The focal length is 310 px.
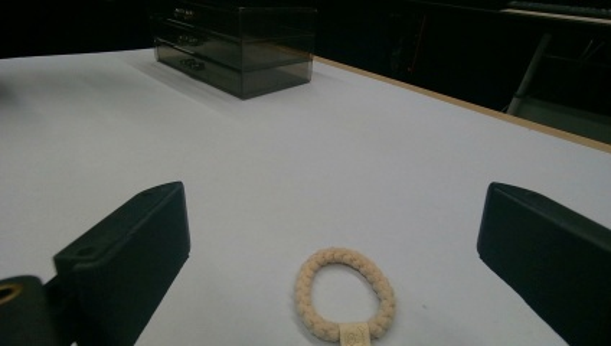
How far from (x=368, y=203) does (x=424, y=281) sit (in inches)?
2.87

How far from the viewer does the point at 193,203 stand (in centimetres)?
22.2

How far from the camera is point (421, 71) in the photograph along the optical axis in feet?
6.274

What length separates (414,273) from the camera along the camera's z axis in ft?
0.594

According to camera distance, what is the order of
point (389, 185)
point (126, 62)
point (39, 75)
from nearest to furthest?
point (389, 185), point (39, 75), point (126, 62)

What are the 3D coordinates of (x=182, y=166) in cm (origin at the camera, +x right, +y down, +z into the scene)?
(-10.2, -0.6, 26.1)

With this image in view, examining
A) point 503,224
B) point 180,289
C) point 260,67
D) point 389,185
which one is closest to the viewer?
point 503,224

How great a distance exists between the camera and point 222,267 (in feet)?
0.577

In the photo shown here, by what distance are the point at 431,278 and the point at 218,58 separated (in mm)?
359

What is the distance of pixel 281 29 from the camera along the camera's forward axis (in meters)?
0.397

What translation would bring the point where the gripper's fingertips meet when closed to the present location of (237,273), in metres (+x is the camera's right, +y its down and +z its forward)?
(-0.046, 0.047, 0.061)

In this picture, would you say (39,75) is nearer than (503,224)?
No

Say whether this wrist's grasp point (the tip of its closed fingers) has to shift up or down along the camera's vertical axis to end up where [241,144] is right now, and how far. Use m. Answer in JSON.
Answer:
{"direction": "up", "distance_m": 0.036}

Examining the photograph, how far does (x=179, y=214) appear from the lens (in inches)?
3.34

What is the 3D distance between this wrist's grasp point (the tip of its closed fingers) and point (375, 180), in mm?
158

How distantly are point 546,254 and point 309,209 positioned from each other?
159 millimetres

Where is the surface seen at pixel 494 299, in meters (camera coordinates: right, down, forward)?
(0.104, 0.068, 0.169)

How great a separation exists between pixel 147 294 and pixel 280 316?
3.76 inches

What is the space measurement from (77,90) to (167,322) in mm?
373

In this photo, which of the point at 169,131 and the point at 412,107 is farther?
the point at 412,107

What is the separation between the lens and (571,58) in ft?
4.412

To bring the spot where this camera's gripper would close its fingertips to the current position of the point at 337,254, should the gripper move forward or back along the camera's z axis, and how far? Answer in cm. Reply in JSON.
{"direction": "forward", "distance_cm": 6.8}

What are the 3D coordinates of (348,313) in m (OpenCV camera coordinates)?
(0.022, 0.070, 0.156)

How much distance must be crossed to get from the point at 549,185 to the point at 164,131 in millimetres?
364

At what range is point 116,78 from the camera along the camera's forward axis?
440 mm

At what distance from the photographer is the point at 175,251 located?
8.3 cm

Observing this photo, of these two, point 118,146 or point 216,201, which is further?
point 118,146
